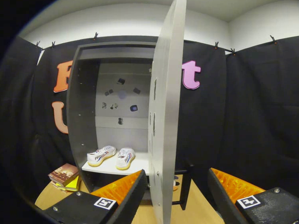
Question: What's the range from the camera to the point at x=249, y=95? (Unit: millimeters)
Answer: Somewhere near 688 millimeters.

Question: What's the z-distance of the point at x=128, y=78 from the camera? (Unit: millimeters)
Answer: The camera is 740 millimeters from the point at x=128, y=78.

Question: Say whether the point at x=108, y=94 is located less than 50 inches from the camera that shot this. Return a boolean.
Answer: true

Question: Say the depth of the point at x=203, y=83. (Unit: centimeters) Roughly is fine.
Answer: Its depth is about 89 centimeters.

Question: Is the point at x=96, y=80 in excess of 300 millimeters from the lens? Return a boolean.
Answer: true

